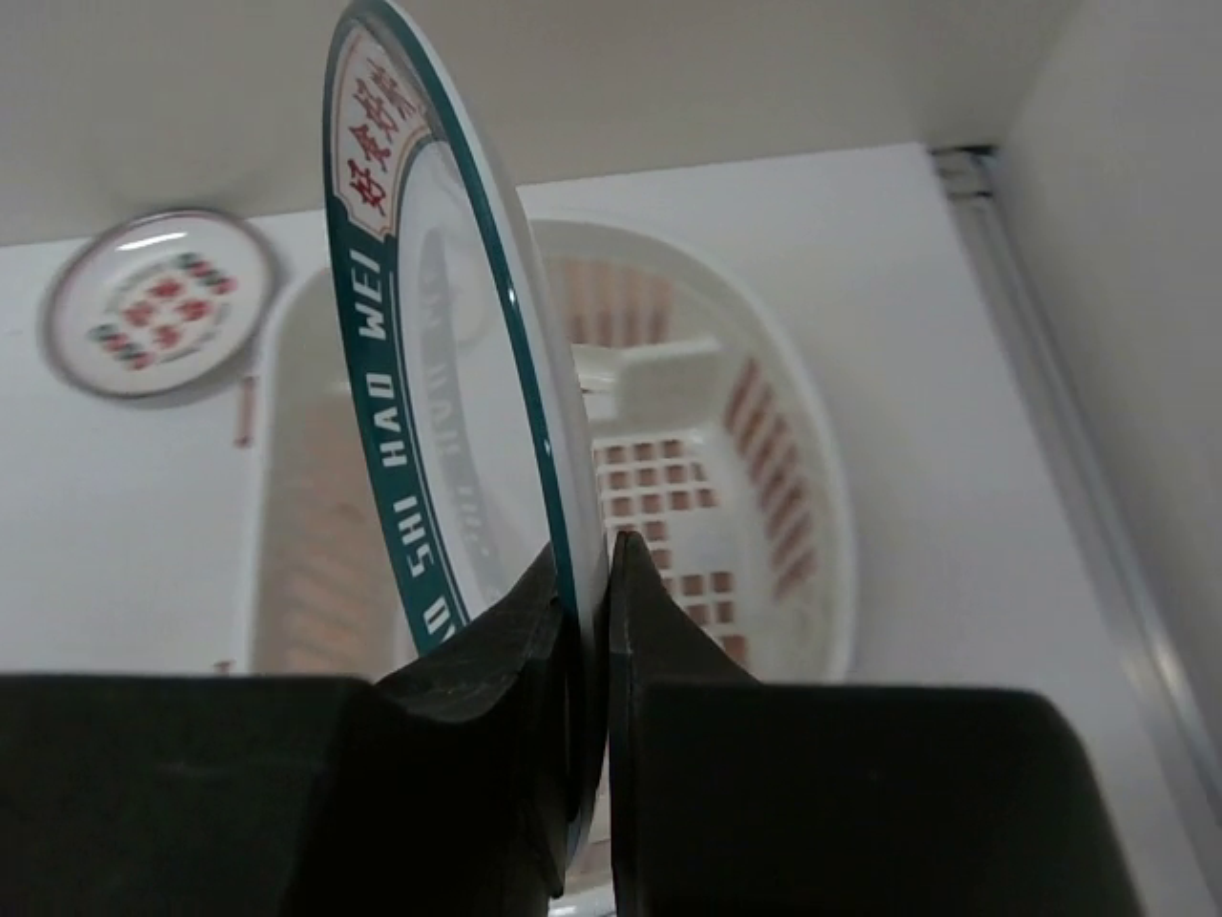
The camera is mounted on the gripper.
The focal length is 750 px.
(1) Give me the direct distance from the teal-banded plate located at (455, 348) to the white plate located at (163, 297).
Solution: 58.1 cm.
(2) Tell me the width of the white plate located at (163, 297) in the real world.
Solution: 19.9 cm.
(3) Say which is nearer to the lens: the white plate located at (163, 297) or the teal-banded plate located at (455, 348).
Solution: The teal-banded plate.
